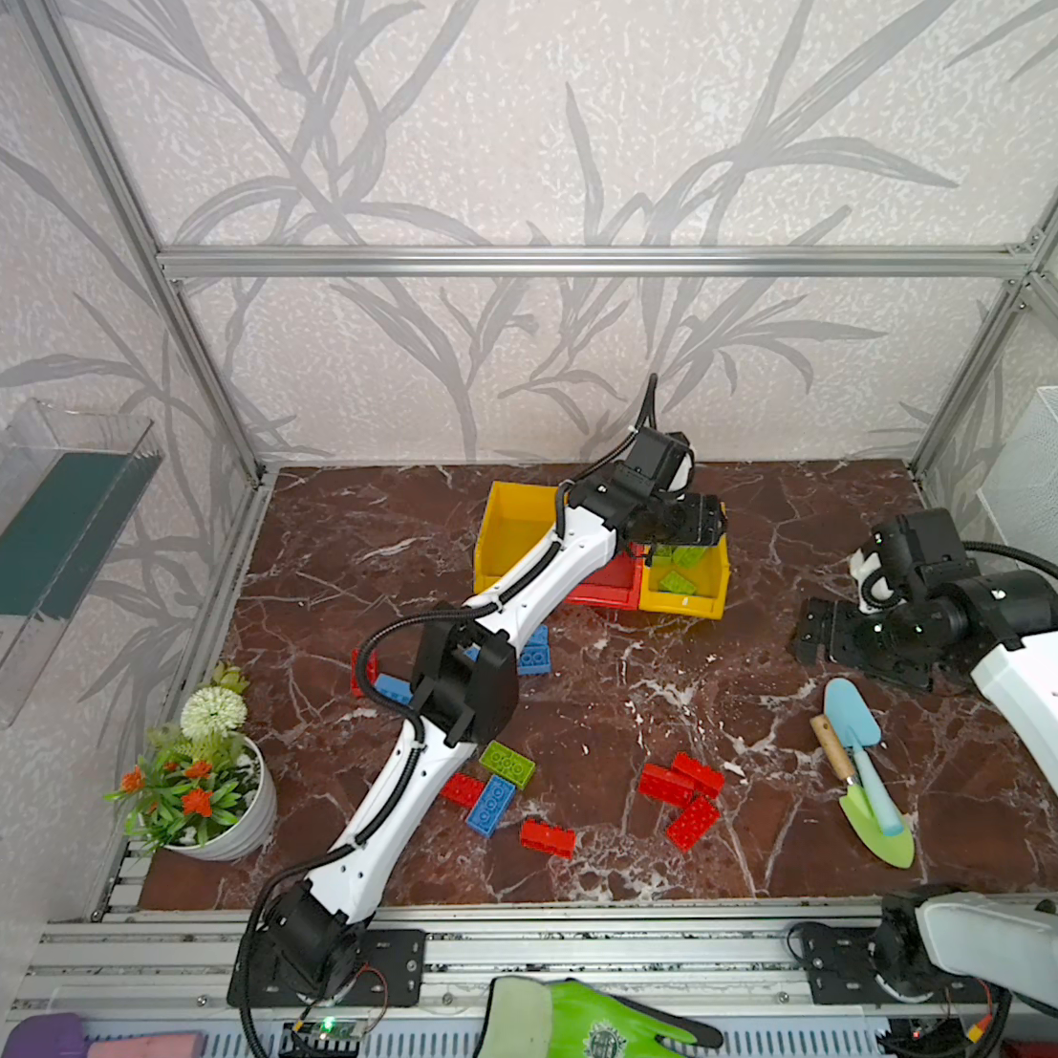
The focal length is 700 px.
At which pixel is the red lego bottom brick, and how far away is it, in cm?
(535, 833), 81.4 cm
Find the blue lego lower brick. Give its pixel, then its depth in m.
(490, 808), 0.845 m
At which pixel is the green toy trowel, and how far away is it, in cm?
(855, 801), 85.9 cm
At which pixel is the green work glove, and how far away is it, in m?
(576, 1042), 0.700 m
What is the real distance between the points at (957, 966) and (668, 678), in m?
0.45
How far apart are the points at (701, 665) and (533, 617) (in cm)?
40.4
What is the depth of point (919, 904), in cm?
64.9
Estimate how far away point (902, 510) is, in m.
1.17
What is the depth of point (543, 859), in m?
0.82
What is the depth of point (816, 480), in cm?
121.2
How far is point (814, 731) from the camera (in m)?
0.90
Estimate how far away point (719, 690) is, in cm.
96.3
